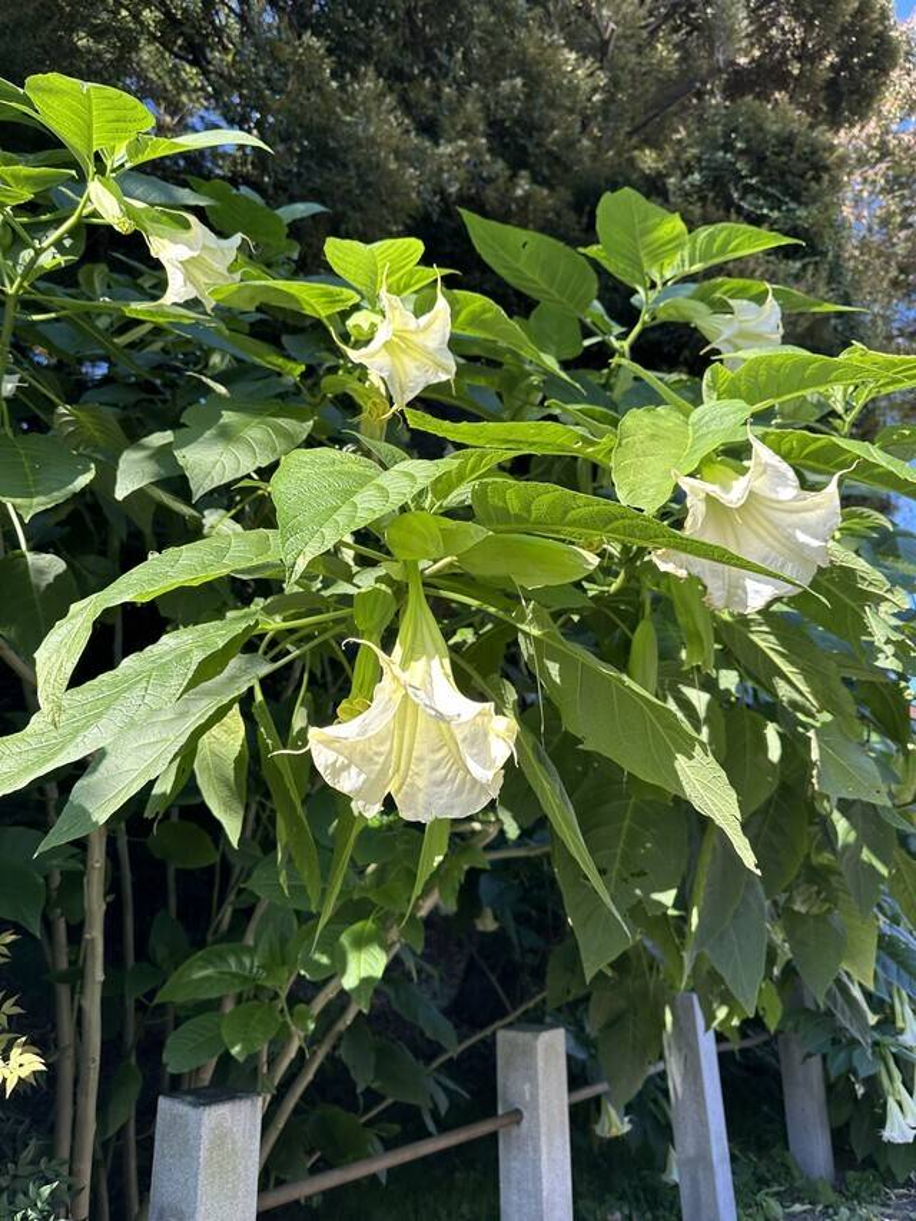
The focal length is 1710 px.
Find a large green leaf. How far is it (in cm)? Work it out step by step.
Location: (586, 520)
Edges: (474, 494), (780, 577)
Apparent size = √((780 - 474)² + (577 - 494)²) = 317 px
Physical size ≈ 30.6 cm
Depth = focal length × physical size / apparent size = 1710 × 30.6 / 317 = 165.1 cm
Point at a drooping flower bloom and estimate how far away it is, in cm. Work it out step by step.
Location: (418, 733)
Edges: (415, 819), (418, 573)
Apparent size = √((418 - 415)² + (819 - 573)²) = 246 px
Physical size ≈ 23.5 cm
Depth = focal length × physical size / apparent size = 1710 × 23.5 / 246 = 163.4 cm
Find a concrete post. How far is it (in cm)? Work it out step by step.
Location: (537, 1127)
Edges: (531, 1027), (537, 1220)
Apparent size = √((537 - 531)² + (1220 - 1027)²) = 193 px
Physical size ≈ 32.0 cm
Depth = focal length × physical size / apparent size = 1710 × 32.0 / 193 = 283.5 cm
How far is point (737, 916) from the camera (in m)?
2.17
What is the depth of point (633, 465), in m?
1.69
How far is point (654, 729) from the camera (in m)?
1.77
